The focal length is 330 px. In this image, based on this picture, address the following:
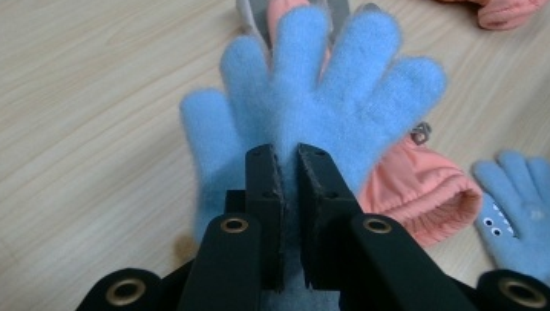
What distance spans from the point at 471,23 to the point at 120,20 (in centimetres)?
31.0

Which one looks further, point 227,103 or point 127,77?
point 127,77

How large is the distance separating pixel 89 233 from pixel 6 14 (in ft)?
0.62

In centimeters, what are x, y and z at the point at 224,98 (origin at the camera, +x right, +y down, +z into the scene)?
(-1.9, -2.1, 12.5)

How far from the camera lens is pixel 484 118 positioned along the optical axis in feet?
0.86

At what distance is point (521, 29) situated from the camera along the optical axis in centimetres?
31.9

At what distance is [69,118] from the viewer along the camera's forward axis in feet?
0.69

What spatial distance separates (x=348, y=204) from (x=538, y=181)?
0.728 ft

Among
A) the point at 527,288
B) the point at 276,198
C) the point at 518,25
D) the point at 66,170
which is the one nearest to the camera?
the point at 527,288

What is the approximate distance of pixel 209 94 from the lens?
12.2 centimetres

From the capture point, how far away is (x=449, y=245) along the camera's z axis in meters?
0.21

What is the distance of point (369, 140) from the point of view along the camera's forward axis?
118 mm

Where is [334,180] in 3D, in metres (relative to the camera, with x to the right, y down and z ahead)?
(0.015, 0.006, 0.086)

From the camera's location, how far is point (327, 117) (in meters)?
0.12

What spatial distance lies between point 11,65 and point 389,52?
0.811ft

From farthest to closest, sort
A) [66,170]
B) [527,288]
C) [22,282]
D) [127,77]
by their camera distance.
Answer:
[127,77] → [66,170] → [22,282] → [527,288]

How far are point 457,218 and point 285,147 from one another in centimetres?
13.2

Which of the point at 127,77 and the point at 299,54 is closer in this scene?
the point at 299,54

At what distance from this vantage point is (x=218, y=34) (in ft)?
0.86

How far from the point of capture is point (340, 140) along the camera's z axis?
116 millimetres

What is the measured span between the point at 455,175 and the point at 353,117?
0.260 ft

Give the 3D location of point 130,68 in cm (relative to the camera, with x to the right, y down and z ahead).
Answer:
(-10.5, -6.3, 23.4)

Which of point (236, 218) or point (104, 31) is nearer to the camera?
point (236, 218)
